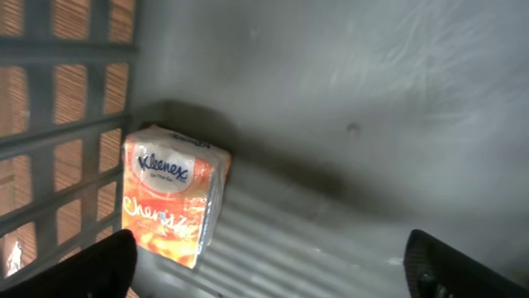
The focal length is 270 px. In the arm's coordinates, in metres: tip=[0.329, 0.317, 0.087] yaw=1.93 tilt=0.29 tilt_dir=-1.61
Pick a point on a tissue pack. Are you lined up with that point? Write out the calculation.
Tissue pack: pixel (173, 194)
Spot straight below the gripper: (293, 173)
Error right in the image: about -0.059 m
Error up in the image: about -0.008 m
Image right, in the arm's axes = (cos(yaw), sin(yaw)) = (cos(1.93), sin(1.93)) = (-0.352, 0.936)
Image up, in the arm's axes = (-sin(yaw), cos(yaw)) = (-0.936, -0.352)
Move = error right * image right + error up * image up = -0.059 * (-0.352, 0.936) + (-0.008) * (-0.936, -0.352) = (0.028, -0.052) m
Target = tip + move = (0.329, 0.317) + (0.028, -0.052) = (0.357, 0.265) m
Length of the move = sqrt(0.028^2 + (-0.052)^2) = 0.059 m
Lined up (within 0.02 m)? 0.059 >= 0.02, so no
